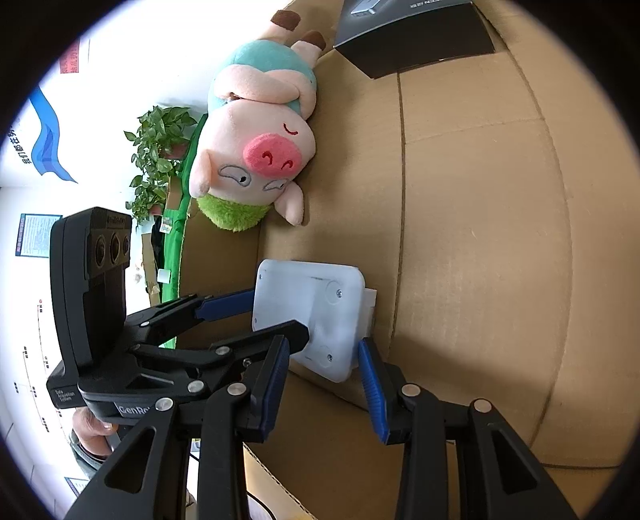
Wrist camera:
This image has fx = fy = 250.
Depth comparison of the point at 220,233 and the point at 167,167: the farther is the point at 167,167.
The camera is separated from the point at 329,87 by 7.1 inches.
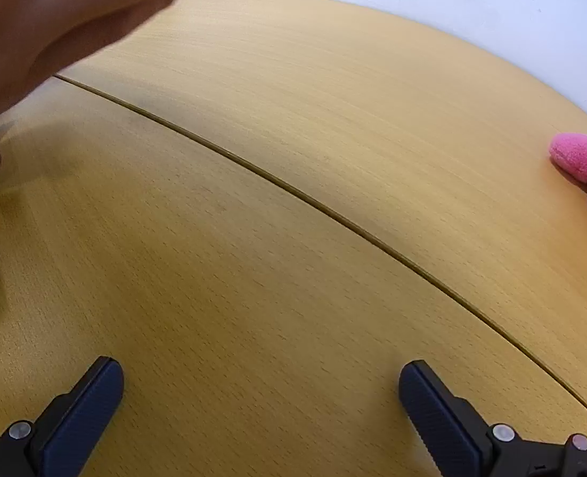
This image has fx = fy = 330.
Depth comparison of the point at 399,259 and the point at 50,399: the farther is the point at 399,259.
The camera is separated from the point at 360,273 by 5.9 inches.
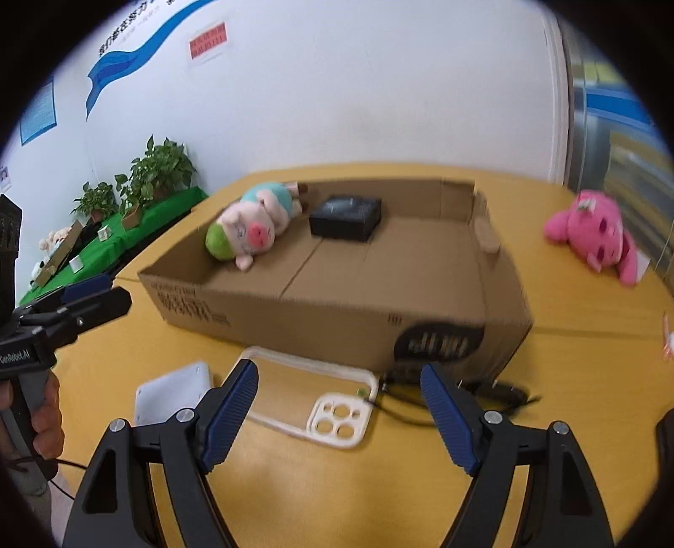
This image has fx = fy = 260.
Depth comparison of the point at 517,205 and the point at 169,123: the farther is the point at 169,123.
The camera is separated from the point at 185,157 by 41.2 inches.
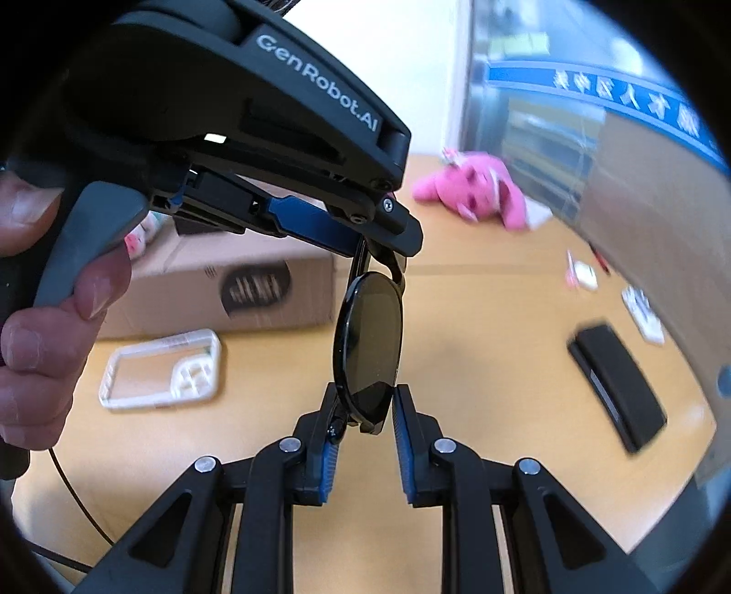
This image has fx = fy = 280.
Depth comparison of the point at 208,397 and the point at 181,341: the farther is the point at 181,341.
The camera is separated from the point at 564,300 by 13.2 inches.
